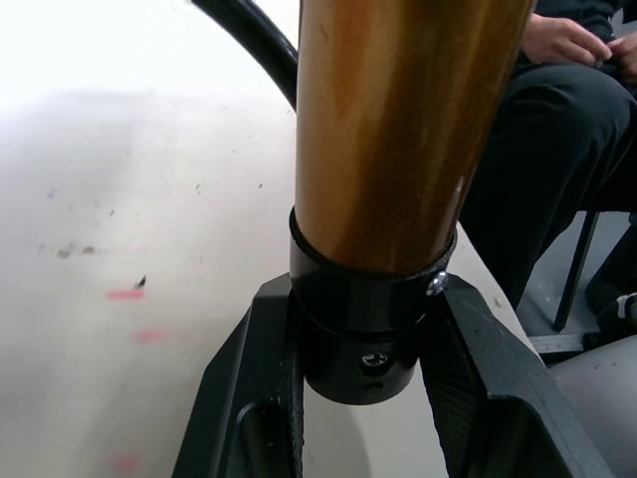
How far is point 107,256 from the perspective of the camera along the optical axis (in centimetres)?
13.9

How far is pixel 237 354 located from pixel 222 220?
100mm

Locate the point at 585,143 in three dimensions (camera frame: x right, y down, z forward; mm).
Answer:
(356, -124, 514)

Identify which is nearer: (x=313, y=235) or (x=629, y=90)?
(x=313, y=235)

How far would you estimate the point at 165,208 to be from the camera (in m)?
0.161

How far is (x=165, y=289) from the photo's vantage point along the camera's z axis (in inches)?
5.12

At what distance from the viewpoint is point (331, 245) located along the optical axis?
63mm

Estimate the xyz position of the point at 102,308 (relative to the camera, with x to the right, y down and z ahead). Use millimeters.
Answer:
(-68, 22, 122)

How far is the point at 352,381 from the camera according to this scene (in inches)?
3.08

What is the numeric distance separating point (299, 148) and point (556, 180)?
1.873ft

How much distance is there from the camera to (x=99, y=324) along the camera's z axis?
117mm

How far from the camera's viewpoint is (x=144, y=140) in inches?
7.83

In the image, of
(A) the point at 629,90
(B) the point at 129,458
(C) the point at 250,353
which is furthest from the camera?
(A) the point at 629,90

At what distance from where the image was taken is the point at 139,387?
10.4 cm

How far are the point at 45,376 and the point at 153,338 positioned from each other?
0.028 metres

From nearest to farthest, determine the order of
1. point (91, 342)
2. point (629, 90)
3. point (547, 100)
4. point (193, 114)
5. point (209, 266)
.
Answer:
point (91, 342) → point (209, 266) → point (193, 114) → point (547, 100) → point (629, 90)

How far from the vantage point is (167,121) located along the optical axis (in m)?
0.215

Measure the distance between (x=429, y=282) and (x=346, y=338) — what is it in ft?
0.058

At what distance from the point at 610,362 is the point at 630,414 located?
0.029 m

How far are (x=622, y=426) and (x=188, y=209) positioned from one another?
25.5 cm

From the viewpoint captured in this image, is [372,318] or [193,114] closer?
[372,318]

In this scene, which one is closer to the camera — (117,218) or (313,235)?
(313,235)

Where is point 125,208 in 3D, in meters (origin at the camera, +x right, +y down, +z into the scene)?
(-0.079, -0.012, 0.158)
